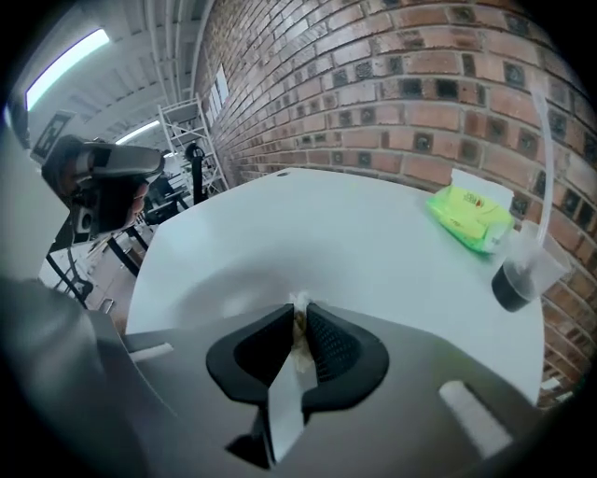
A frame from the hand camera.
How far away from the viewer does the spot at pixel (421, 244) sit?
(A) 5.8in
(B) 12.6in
(A) 5.8in
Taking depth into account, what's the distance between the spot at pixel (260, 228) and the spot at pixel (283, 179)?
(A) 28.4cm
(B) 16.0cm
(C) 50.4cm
(A) 28.4cm
